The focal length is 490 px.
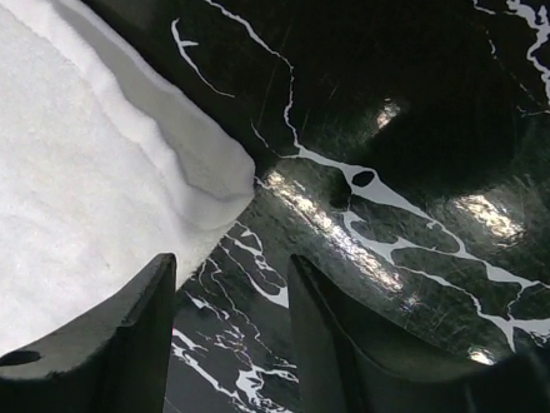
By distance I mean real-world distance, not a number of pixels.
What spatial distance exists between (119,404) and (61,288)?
0.196m

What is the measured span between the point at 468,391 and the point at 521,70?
8.9 cm

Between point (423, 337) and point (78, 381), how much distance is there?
0.459 ft

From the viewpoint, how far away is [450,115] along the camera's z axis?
123mm

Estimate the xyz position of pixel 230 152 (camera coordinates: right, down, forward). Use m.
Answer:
(-0.014, -0.017, 0.153)

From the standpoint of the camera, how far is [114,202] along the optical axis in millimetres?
190

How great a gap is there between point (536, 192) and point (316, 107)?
0.059 m

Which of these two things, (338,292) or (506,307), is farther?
(506,307)

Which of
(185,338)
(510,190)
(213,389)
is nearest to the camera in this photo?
(510,190)

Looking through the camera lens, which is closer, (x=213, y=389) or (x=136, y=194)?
(x=136, y=194)

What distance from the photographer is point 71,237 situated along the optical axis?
218 mm

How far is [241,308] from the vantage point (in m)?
0.209

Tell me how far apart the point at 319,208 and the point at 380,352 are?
3.27 inches

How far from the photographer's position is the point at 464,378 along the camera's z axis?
0.044m

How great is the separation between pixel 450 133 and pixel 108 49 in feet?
0.334

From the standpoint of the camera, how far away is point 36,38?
15.6cm

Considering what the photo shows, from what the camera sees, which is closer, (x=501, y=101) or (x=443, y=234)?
(x=501, y=101)

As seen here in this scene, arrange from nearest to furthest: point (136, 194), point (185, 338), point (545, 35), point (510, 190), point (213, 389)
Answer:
point (545, 35)
point (510, 190)
point (136, 194)
point (185, 338)
point (213, 389)

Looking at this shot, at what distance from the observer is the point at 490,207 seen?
0.438 ft

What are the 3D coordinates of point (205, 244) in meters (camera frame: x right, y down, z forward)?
(-0.023, 0.012, 0.160)

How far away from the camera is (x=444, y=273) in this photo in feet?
0.503

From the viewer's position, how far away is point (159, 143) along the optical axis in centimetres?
14.6

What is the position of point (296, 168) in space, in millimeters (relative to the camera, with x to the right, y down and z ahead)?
(6, -12, 152)
